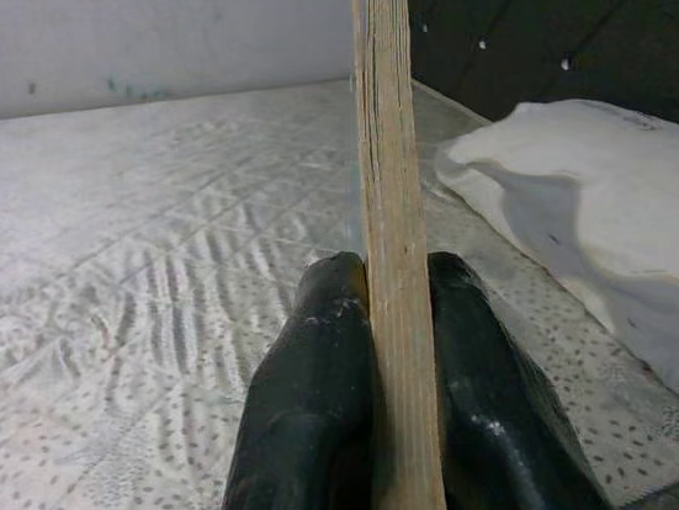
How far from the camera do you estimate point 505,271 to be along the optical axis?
720mm

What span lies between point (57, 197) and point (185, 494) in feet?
2.263

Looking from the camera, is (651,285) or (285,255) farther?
(285,255)

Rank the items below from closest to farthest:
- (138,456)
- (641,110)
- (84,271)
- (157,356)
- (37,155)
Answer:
(138,456) → (157,356) → (84,271) → (641,110) → (37,155)

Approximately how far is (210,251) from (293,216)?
0.160 m

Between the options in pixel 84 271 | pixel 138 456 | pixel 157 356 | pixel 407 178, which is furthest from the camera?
pixel 84 271

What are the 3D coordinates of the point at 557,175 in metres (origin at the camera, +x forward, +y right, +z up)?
(0.672, 0.298, 0.109)

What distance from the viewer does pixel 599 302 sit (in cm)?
60.8

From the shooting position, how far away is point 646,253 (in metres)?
0.548

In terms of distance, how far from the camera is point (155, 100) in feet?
4.613

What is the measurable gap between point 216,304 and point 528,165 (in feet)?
1.575

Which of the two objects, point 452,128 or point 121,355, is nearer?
point 121,355

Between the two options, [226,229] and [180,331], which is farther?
[226,229]

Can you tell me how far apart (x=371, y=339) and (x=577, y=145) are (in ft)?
2.351

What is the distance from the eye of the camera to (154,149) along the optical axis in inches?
43.45

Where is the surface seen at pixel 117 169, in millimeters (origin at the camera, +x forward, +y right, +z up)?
(1020, -451, 175)

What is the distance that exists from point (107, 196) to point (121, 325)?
0.386m

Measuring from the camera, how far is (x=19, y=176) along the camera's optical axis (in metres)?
1.002

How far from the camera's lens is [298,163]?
102.7 centimetres

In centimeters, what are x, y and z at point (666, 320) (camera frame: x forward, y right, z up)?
(51.8, 34.5, -7.0)

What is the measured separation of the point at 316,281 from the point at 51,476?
1.665 feet

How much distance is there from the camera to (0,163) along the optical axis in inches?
41.52

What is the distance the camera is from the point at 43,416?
0.521 m
